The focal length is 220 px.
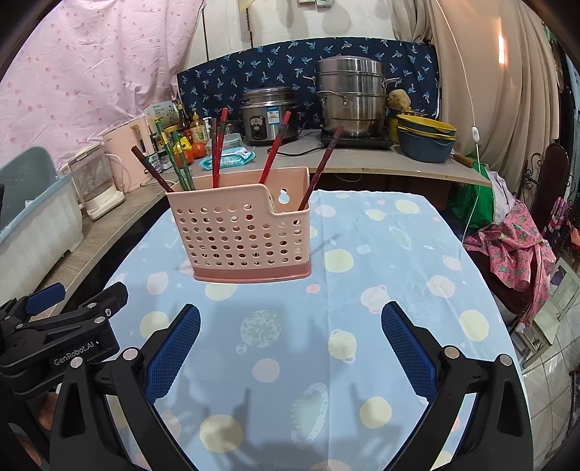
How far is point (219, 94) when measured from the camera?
3.342 ft

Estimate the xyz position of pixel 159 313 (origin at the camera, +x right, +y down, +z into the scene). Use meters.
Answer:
(-0.194, 0.103, 0.278)

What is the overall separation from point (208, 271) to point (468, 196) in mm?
934

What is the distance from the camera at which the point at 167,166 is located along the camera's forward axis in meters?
0.849

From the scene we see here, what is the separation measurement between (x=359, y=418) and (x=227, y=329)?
0.608ft

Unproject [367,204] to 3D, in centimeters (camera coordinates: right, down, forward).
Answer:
(16.9, -8.6, 47.7)

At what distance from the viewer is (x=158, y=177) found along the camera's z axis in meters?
0.238

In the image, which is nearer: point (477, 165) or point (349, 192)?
point (349, 192)

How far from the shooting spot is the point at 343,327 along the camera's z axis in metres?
0.249

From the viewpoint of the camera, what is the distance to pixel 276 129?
85.1 cm

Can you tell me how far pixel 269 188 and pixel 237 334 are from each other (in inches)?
7.77

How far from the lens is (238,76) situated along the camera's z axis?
934mm

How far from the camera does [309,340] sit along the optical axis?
0.792ft

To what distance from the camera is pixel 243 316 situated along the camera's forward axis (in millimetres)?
273

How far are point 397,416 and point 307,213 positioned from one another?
0.255 metres

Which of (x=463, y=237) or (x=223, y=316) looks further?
(x=463, y=237)

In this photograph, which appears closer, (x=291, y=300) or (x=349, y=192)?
(x=291, y=300)

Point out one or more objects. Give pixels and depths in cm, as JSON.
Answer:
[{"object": "steel steamer pot", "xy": [352, 98], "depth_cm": 65.4}, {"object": "tablecloth", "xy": [399, 275], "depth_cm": 30.4}]
